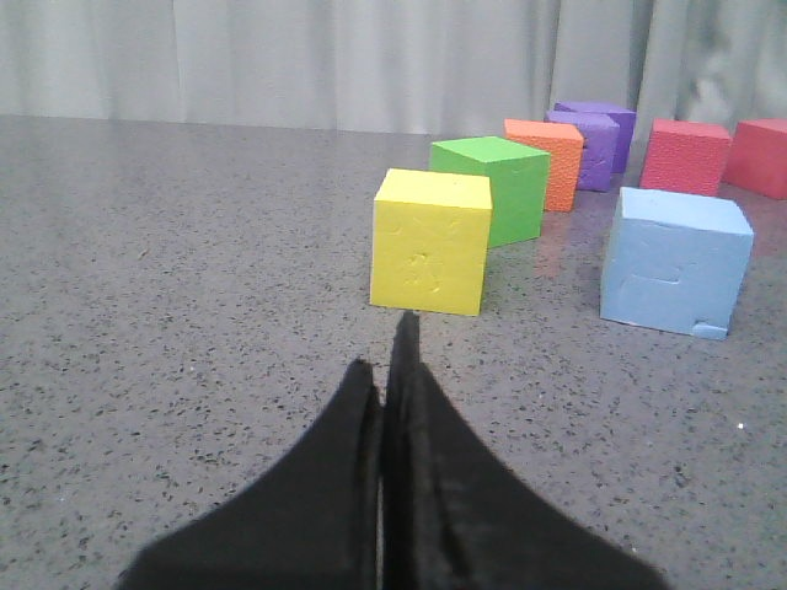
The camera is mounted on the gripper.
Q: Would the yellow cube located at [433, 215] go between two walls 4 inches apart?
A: Yes
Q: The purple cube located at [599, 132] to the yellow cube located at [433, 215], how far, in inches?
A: Roughly 11.4 inches
